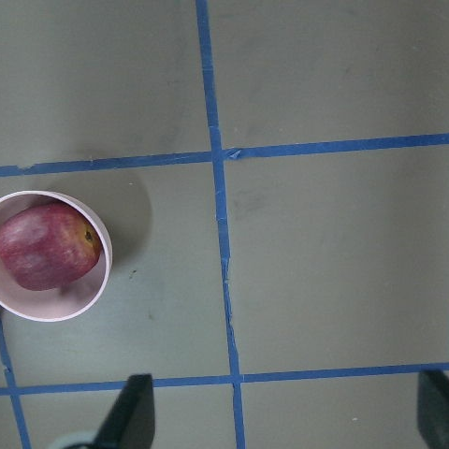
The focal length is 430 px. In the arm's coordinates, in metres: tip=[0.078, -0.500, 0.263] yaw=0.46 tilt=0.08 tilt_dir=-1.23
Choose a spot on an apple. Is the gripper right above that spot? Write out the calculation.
Apple: pixel (48, 243)
Spot straight below the gripper: (267, 233)
Gap right in the image ≈ -0.183 m
Gap up in the image ≈ 0.010 m, after correcting for the viewing angle (in raw pixels, the point is below the landing spot)
Image right, in the arm's axes = (cos(yaw), sin(yaw)) = (cos(0.46), sin(0.46)) = (0.896, 0.444)
Image up, in the arm's axes = (-sin(yaw), cos(yaw)) = (-0.444, 0.896)
Move = gap right × image right + gap up × image up = -0.183 × (0.896, 0.444) + 0.010 × (-0.444, 0.896) = (-0.168, -0.072) m
New position = tip + move = (0.078, -0.500) + (-0.168, -0.072) = (-0.090, -0.572) m
Distance to move = √((-0.168)² + (-0.072)²) = 0.183 m
Lined up (within 0.02 m)? 0.183 ≥ 0.02, so no
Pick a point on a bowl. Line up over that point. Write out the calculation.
Bowl: pixel (65, 303)
Spot straight below the gripper: (267, 233)
Gap right in the image ≈ -0.190 m
Gap up in the image ≈ -0.055 m
Image right, in the arm's axes = (cos(yaw), sin(yaw)) = (cos(0.46), sin(0.46)) = (0.896, 0.444)
Image up, in the arm's axes = (-sin(yaw), cos(yaw)) = (-0.444, 0.896)
Move = gap right × image right + gap up × image up = -0.190 × (0.896, 0.444) + (-0.055) × (-0.444, 0.896) = (-0.146, -0.134) m
New position = tip + move = (0.078, -0.500) + (-0.146, -0.134) = (-0.068, -0.634) m
Distance to move = √((-0.146)² + (-0.134)²) = 0.198 m
Already lined up (within 0.02 m)? 0.198 ≥ 0.02, so no
